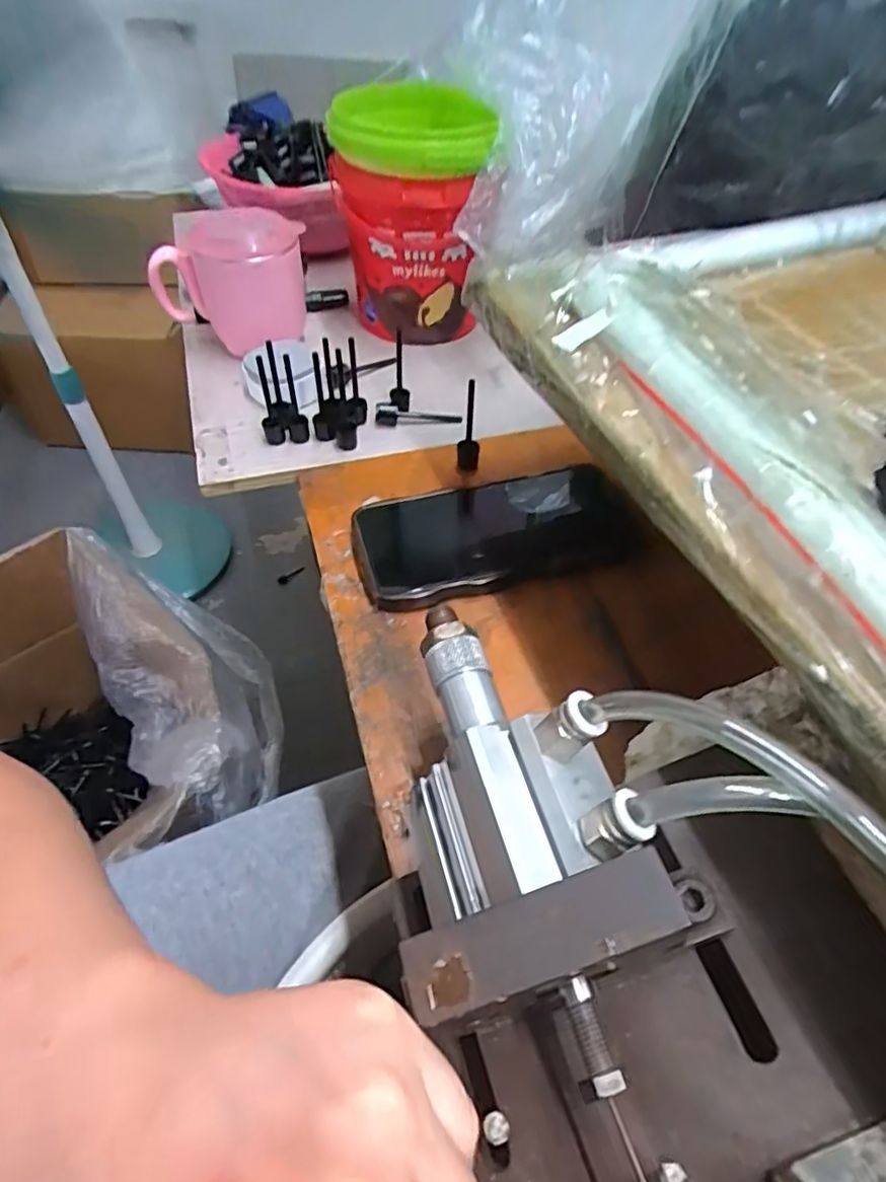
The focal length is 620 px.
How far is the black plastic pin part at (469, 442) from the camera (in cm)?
40.5
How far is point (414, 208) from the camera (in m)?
0.45
